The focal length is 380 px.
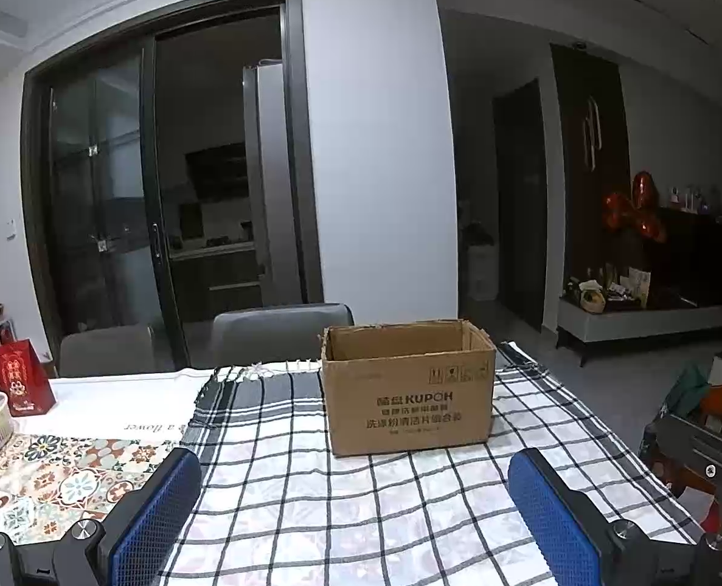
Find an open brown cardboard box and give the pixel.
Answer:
[408,392]

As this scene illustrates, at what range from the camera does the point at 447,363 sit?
0.467 metres

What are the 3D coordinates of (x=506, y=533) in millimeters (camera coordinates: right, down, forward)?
(168, 263, 333)

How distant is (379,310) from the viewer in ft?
5.362

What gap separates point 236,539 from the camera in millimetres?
347

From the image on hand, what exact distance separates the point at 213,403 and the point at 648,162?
10.957 ft

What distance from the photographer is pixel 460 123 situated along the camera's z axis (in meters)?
3.460

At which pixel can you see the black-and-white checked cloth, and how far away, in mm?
(359,539), 348 mm

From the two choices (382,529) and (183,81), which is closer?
(382,529)

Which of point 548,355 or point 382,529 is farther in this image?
point 548,355

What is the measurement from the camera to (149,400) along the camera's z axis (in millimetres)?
690

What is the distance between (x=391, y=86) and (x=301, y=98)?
1.224 feet

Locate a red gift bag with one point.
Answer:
[21,378]

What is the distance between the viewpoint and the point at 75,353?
83.7 cm

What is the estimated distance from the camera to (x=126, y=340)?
85.2cm

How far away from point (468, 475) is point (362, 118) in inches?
54.80

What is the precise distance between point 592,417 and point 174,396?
81.5 cm

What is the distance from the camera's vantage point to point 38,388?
2.031 ft

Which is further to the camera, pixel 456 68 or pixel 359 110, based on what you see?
pixel 456 68

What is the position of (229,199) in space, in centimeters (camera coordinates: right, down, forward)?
(-132.5, -98.6, 357.1)
